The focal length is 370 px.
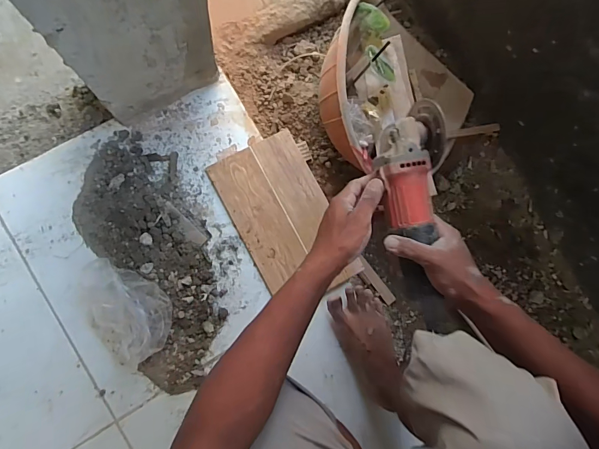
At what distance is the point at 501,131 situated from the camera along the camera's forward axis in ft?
3.102

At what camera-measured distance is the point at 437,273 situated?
46.5 centimetres

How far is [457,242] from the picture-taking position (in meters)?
0.492

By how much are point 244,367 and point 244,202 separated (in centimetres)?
38.9

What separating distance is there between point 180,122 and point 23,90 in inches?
14.52

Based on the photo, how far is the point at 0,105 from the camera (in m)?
0.780

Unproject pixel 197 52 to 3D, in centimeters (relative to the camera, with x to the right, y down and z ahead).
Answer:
(-17.8, -30.0, 64.9)

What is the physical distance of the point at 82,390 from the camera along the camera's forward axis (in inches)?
26.11

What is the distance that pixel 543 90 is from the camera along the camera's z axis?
31.57 inches

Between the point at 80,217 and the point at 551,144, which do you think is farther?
the point at 551,144

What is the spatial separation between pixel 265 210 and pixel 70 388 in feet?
1.565

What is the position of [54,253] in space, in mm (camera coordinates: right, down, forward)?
(-452, 53, 680)

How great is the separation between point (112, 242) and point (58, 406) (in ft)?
0.995

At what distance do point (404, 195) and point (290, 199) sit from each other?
0.985 feet

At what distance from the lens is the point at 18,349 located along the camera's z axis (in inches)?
25.73

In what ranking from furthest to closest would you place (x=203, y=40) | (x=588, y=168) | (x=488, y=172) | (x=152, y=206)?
1. (x=488, y=172)
2. (x=588, y=168)
3. (x=152, y=206)
4. (x=203, y=40)

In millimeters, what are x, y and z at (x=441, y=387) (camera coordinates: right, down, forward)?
(121, 139, 322)

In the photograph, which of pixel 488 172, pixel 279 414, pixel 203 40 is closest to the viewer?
pixel 279 414

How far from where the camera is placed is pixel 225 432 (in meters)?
0.373

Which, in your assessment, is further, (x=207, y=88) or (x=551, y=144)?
(x=551, y=144)

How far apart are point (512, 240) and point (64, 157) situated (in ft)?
3.455

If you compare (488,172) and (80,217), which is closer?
(80,217)

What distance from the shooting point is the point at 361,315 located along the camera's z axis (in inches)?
28.49
